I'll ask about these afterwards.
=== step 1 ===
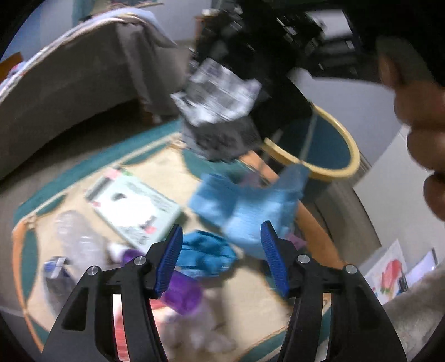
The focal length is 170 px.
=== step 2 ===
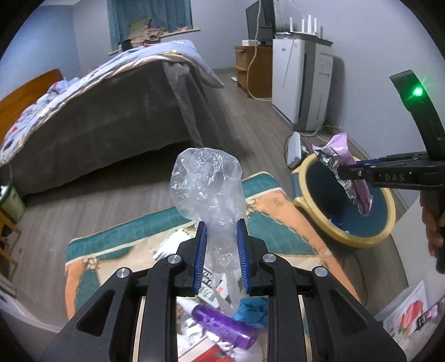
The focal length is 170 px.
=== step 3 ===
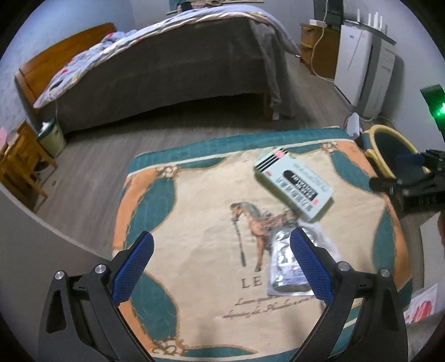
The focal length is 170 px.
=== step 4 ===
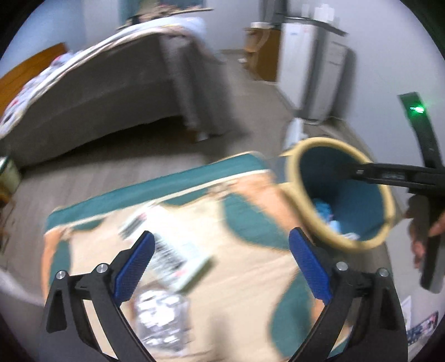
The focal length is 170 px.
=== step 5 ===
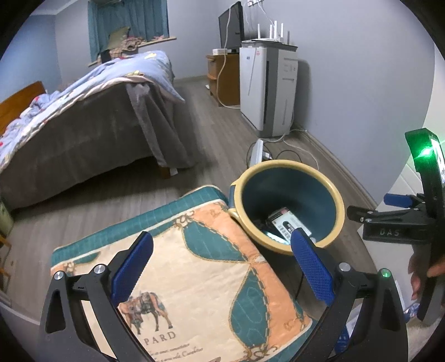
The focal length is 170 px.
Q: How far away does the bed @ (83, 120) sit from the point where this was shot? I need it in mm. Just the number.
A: 504
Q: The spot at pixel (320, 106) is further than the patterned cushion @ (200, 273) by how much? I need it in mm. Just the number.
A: 482
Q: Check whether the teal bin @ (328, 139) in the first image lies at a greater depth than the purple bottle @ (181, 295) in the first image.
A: Yes.
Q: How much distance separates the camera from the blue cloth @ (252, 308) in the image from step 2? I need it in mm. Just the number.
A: 167
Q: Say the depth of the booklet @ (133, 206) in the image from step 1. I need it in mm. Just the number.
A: 182
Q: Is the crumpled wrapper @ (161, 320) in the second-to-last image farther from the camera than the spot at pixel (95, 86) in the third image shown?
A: No.
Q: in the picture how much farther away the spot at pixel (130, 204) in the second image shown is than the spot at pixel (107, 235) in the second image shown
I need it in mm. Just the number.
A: 364
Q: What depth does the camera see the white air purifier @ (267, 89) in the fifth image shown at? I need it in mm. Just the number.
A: 815
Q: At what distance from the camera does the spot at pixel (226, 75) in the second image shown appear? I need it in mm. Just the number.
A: 2265
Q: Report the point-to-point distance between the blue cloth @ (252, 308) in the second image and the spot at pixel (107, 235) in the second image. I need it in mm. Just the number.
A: 295
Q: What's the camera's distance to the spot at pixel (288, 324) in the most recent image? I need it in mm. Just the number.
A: 190
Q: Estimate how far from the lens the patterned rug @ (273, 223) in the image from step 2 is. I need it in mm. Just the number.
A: 285
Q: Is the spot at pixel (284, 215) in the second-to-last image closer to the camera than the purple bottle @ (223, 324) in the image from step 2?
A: No.
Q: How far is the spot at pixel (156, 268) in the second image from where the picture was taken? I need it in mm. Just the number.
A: 70
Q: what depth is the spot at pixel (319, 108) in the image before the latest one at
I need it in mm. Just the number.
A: 820
